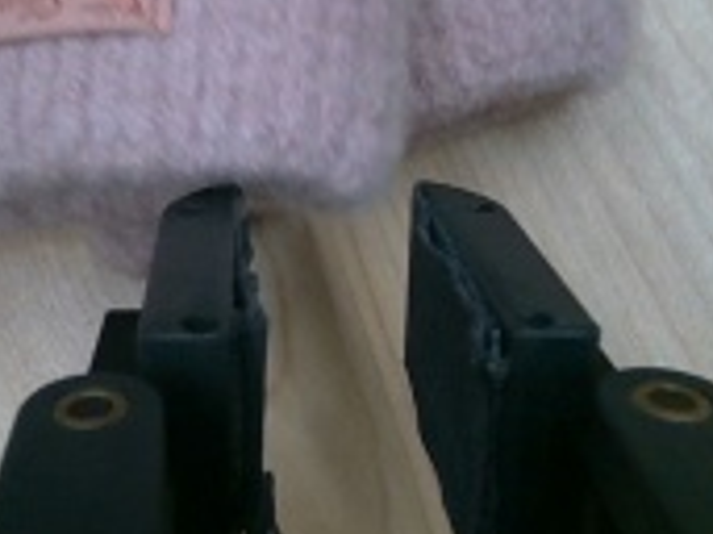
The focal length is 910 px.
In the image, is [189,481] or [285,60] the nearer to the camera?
[189,481]

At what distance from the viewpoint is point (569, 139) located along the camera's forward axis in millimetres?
135

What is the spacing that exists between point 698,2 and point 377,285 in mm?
63

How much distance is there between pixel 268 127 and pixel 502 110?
0.135ft

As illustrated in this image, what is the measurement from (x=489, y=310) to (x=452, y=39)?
0.06m

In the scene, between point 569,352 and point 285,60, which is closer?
point 569,352

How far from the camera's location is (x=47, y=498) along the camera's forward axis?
0.202 feet

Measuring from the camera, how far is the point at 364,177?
0.341 ft

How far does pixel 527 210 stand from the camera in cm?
13.4

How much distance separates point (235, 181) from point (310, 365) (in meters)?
0.04

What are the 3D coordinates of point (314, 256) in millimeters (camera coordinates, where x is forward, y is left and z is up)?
(133, 6, 2)

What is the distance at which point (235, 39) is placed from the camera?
109 millimetres

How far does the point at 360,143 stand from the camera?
111 mm

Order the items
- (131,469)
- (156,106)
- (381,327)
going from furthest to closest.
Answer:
(381,327) > (156,106) > (131,469)

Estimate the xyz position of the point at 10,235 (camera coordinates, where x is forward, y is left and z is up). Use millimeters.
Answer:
(132, 52, 5)

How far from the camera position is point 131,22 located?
0.11 metres

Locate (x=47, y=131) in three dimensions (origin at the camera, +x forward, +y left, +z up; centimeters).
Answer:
(10.7, 3.8, 1.7)

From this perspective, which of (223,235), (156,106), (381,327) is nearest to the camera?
(223,235)

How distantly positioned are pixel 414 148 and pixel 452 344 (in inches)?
2.19

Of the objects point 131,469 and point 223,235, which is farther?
point 223,235

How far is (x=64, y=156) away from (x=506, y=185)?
0.207ft

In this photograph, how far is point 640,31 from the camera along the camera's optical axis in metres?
0.14

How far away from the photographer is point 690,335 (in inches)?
5.32
